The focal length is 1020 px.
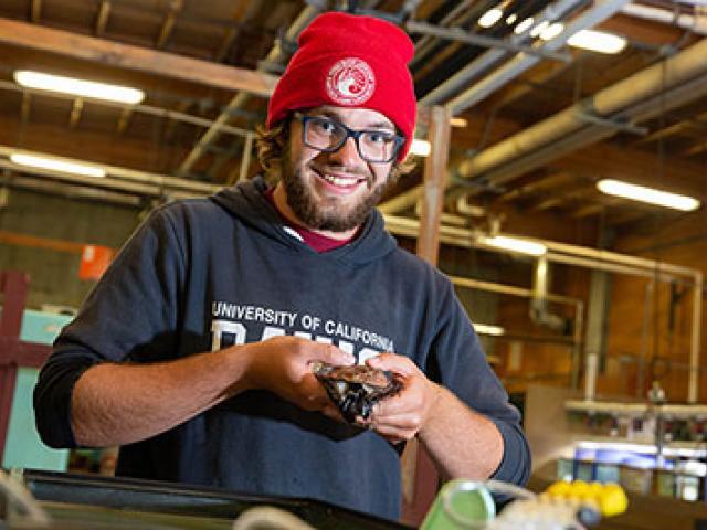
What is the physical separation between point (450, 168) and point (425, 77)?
286 cm

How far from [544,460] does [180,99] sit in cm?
369

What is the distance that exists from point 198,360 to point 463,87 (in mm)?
3805

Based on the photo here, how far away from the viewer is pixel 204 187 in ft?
22.4

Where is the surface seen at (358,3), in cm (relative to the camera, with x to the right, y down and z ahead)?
(2, -115, 447)

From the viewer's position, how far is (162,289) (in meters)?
1.25

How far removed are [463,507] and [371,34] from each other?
36.0 inches

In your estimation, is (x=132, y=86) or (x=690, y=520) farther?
(x=132, y=86)

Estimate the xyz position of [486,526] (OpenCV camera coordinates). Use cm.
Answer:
(7, 14, 55)

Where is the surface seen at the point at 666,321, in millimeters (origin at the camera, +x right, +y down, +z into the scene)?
(2552, 464, 8297)

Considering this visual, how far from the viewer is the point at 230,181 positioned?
263 inches

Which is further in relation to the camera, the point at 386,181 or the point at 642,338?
the point at 642,338

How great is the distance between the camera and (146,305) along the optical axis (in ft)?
4.00

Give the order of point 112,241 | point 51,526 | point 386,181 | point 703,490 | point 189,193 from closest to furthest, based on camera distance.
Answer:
point 51,526
point 386,181
point 703,490
point 189,193
point 112,241

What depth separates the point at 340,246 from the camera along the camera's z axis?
54.1 inches

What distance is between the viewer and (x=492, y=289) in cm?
737

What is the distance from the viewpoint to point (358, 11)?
4316 millimetres

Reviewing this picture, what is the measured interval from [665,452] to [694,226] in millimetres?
1567

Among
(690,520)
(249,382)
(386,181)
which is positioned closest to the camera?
(249,382)

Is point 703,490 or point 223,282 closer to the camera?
point 223,282

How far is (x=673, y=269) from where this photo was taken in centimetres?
778

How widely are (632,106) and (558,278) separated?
290 centimetres

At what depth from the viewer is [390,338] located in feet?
4.41
